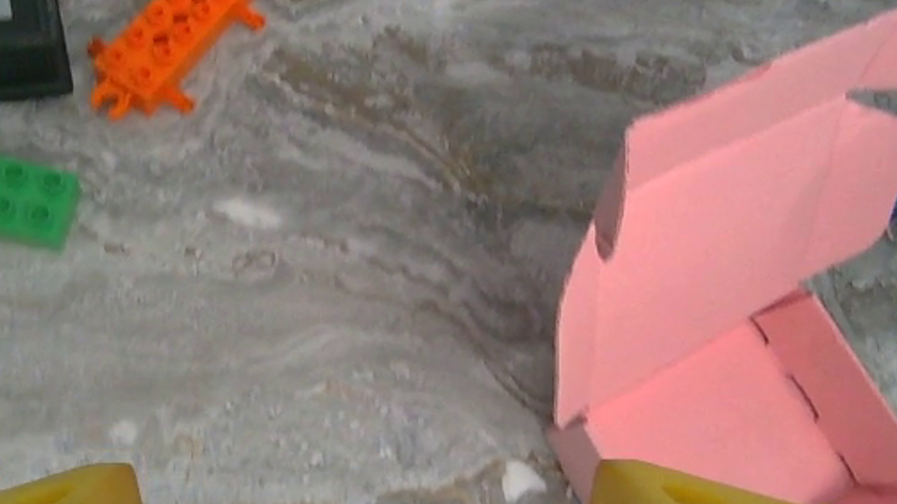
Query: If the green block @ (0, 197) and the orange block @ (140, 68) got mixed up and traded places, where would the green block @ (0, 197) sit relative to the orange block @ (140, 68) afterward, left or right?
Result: Right.
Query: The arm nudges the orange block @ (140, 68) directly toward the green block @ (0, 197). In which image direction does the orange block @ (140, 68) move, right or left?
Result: Left.
